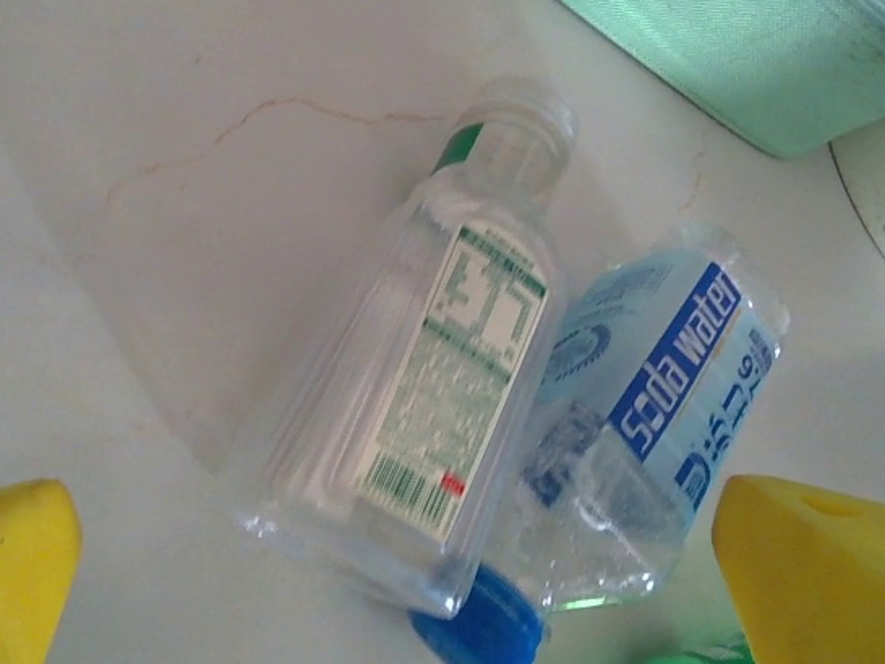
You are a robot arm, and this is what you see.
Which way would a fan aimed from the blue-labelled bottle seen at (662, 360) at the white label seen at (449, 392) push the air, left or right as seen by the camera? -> Left.
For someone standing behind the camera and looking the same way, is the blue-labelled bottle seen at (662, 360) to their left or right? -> Right.
